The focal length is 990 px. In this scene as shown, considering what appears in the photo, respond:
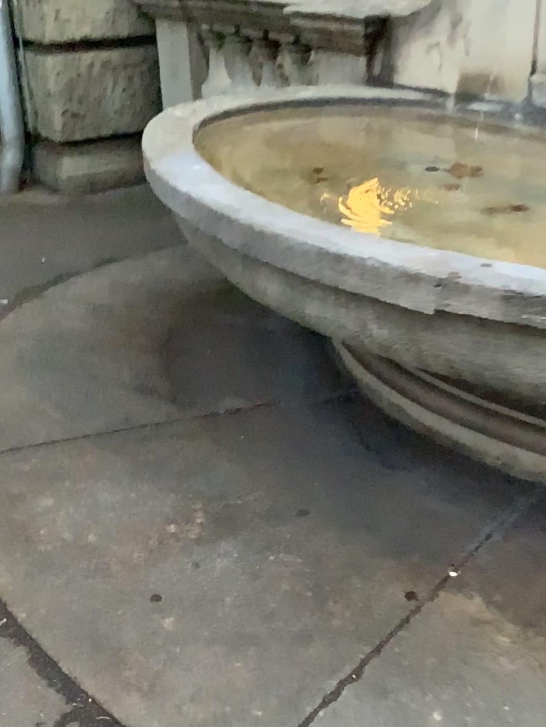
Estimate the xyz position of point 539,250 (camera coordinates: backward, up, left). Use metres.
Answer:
(-3.25, 0.37, -0.88)

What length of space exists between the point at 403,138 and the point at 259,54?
1.18 meters

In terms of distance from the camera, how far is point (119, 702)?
6.48ft

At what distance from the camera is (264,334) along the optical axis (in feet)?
12.0

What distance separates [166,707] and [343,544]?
2.20 feet

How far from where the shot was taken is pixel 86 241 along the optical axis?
482 centimetres

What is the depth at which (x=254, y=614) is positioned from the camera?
2.22 m

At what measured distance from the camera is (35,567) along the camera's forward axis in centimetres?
241

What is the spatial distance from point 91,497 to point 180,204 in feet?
2.70

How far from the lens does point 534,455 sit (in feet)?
8.69

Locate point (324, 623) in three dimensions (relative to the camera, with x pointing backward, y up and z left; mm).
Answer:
(-2180, -579, -115)

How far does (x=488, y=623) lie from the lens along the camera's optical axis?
84.6 inches

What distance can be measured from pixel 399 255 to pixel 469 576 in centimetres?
81

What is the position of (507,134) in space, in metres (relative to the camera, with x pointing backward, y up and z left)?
(-3.44, 0.80, -0.81)

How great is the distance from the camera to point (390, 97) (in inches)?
143

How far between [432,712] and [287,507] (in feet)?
2.67

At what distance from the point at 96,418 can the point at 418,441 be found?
1005 mm

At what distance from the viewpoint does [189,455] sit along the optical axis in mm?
2882
